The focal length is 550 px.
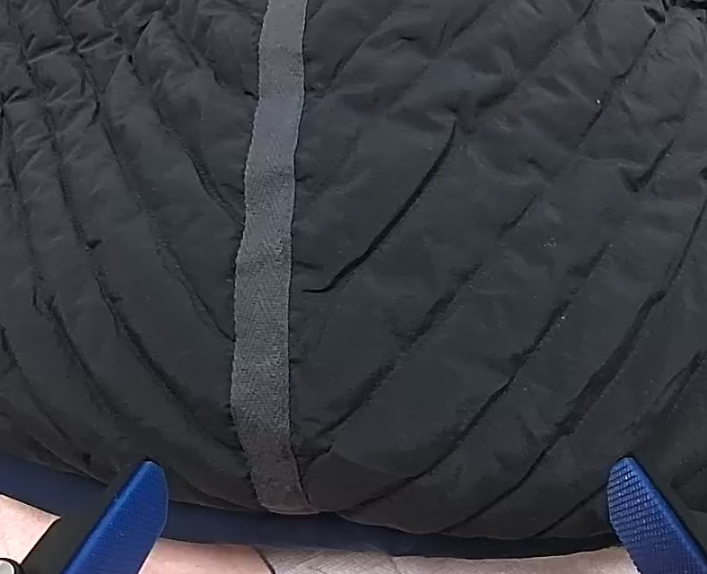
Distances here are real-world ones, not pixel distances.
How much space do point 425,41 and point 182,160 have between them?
8.2 cm

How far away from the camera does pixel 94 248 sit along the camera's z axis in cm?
15.7

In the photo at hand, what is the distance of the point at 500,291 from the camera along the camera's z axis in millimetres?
136

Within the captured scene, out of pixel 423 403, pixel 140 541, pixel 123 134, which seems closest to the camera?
pixel 140 541

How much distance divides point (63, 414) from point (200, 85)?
0.115 meters

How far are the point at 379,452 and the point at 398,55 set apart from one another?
112mm

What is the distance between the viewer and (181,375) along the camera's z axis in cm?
14.2

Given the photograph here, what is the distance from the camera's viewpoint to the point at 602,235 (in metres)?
0.137

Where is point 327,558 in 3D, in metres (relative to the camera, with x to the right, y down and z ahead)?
(-0.017, 0.154, 0.287)

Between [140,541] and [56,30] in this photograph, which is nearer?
[140,541]

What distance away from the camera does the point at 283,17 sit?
0.168m

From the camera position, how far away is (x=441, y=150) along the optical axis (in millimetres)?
143

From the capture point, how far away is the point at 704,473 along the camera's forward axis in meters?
0.131

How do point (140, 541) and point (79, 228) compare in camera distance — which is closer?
point (140, 541)

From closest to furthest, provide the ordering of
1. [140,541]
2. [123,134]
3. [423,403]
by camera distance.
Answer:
[140,541] → [423,403] → [123,134]

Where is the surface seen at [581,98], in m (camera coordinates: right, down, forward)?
(0.066, -0.056, 0.145)

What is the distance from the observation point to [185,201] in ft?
0.509

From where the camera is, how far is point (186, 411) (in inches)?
5.77

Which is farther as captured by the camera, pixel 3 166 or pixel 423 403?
pixel 3 166

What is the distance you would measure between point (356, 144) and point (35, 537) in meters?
0.326

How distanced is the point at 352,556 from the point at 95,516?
24.1 cm

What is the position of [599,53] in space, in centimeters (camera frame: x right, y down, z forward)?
(7.5, -7.3, 14.8)

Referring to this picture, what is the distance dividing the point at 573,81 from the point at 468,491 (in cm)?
12.1
